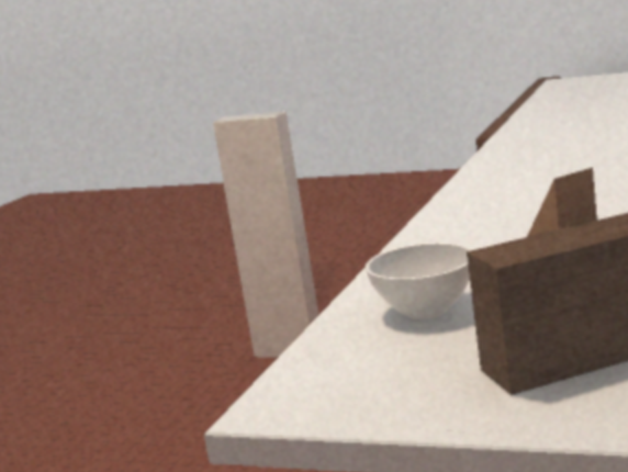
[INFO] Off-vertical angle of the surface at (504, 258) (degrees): 88
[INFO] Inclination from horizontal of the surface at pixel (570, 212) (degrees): 90
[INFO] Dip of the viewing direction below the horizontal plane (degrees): 16
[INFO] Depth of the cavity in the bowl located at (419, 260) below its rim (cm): 5.3
